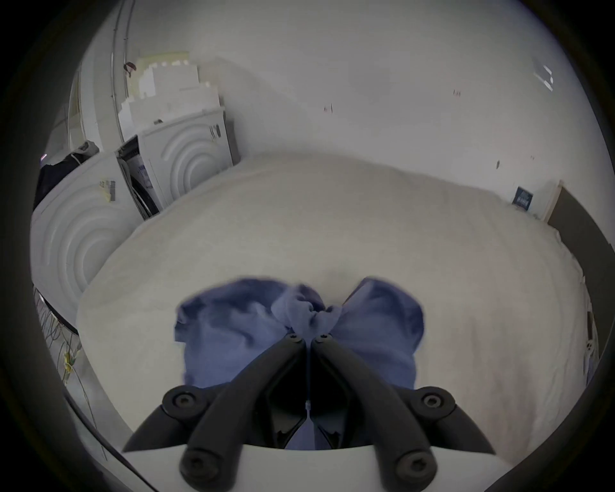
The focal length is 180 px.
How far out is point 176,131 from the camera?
1.879 feet

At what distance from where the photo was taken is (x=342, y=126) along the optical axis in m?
0.80

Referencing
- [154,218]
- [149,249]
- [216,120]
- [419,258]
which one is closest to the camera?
[419,258]

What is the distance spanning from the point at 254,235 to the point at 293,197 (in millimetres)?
186

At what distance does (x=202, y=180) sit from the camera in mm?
819

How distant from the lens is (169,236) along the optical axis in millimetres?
414

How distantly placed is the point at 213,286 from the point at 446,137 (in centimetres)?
110.2

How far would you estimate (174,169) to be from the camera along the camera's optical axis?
0.64 meters

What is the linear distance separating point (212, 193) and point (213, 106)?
27.06 inches

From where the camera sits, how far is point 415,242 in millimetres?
370

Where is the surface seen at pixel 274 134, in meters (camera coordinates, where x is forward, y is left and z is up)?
(0.934, 0.198, 0.668)

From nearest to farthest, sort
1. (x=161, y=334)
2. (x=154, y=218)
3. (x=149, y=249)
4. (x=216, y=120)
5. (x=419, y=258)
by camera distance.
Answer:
1. (x=161, y=334)
2. (x=419, y=258)
3. (x=149, y=249)
4. (x=154, y=218)
5. (x=216, y=120)

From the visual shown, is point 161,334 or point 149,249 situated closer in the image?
point 161,334

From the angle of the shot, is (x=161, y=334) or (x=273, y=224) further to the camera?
(x=273, y=224)

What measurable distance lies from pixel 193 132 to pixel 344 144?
785 millimetres

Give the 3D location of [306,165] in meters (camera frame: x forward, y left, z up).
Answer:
(0.740, 0.009, 0.351)

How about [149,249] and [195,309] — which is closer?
[195,309]

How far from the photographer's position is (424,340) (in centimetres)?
21.8

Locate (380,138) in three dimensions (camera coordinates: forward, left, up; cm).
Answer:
(76.9, -36.4, 54.5)

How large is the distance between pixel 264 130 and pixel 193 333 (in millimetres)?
1104

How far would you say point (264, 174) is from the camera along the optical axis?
678 millimetres

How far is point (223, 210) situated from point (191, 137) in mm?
564

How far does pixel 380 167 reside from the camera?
74.6 cm
